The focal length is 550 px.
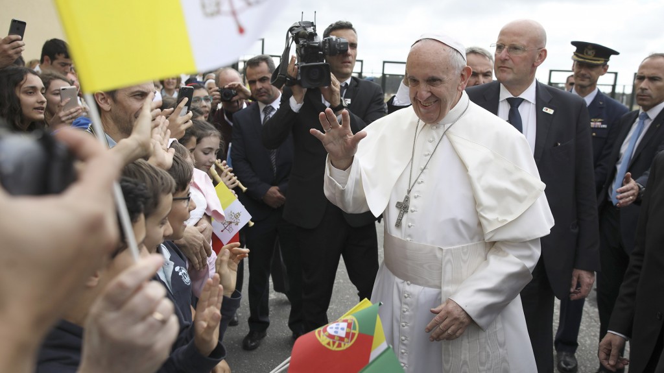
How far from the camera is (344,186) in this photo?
257cm

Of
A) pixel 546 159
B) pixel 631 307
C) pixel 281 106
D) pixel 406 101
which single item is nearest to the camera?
pixel 631 307

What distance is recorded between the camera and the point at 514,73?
3373 millimetres

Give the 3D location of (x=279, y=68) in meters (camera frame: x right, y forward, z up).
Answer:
(-0.36, 3.72, 0.81)

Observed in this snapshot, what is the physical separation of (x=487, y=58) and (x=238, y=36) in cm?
436

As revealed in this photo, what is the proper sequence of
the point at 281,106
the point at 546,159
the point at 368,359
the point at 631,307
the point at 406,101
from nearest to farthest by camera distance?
the point at 368,359 < the point at 631,307 < the point at 546,159 < the point at 281,106 < the point at 406,101

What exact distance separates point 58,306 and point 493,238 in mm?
2044

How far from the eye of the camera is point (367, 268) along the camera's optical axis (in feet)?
13.1

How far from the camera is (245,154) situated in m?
4.61

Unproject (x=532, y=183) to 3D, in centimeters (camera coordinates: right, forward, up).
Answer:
(91, 247, 1)

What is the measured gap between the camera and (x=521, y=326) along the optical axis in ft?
8.34

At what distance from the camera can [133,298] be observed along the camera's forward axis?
2.79ft

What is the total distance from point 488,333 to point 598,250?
4.00 ft

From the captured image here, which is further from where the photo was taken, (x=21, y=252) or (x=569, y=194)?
(x=569, y=194)

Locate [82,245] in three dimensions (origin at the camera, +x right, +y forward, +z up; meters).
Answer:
(-0.32, 0.71, -0.08)

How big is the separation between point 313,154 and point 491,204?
1.75m

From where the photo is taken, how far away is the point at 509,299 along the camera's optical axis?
2.45 meters

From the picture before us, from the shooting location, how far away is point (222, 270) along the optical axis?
209 centimetres

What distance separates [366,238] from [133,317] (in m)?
3.18

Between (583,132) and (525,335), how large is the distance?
1.38m

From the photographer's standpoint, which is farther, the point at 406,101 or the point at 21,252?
the point at 406,101

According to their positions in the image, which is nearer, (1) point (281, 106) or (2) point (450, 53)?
(2) point (450, 53)

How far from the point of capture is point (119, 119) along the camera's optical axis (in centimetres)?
269
